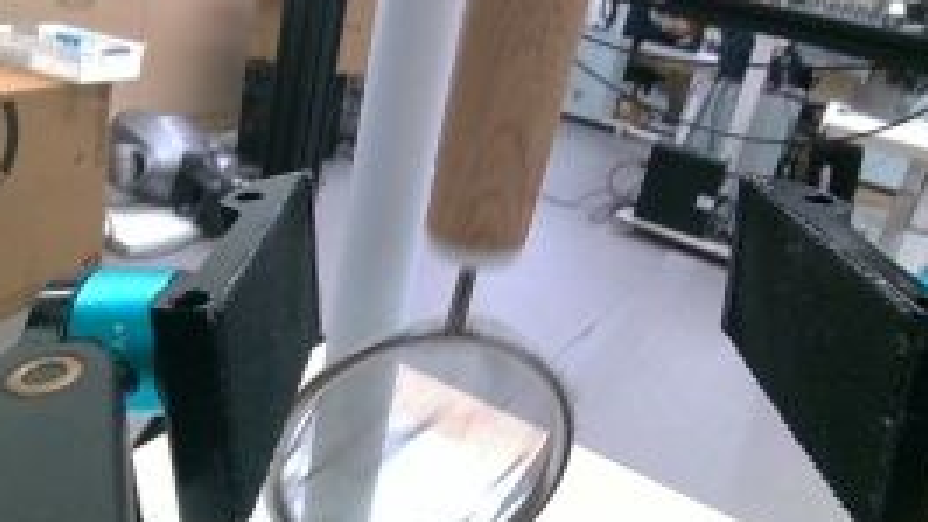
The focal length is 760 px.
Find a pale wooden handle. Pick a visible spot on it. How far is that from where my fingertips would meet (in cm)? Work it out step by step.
Where the fingertips would meet: pixel (516, 246), depth ≈ 11.4 cm
Pale wooden handle: pixel (481, 197), depth ≈ 9.0 cm
Forward = object depth - fingertip depth = 9.0 - 11.4 = -2.4 cm
Right of the fingertips ≈ -0.6 cm
Down from the fingertips ≈ -0.7 cm
Distance = sqrt(forward^2 + right^2 + down^2) = sqrt((-2.4)^2 + (-0.6)^2 + (-0.7)^2) = 2.6 cm
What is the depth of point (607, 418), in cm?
181.5
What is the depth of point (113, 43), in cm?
178.8
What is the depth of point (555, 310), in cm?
234.6
